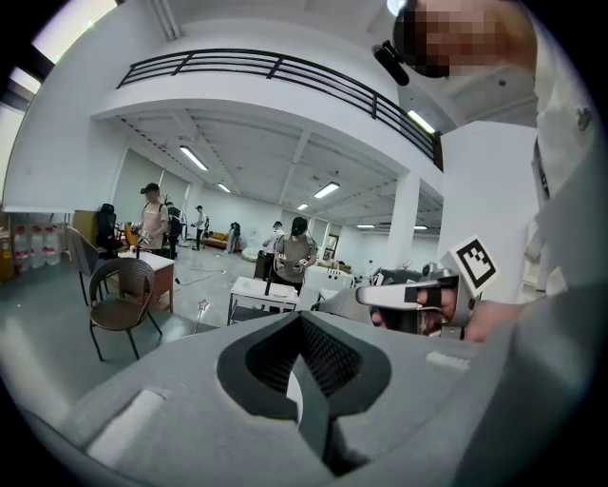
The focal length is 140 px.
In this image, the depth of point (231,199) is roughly 512.6 centimeters.
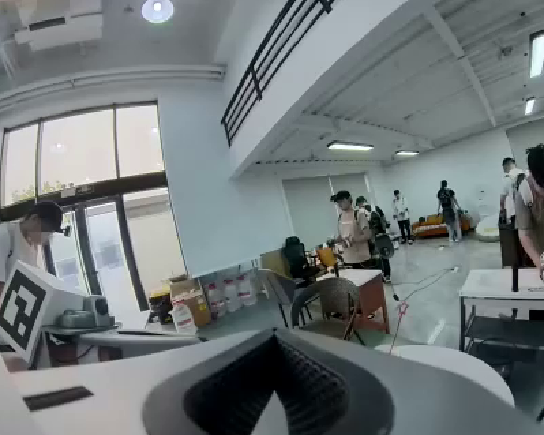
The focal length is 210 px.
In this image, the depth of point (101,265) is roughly 323.3 centimeters.
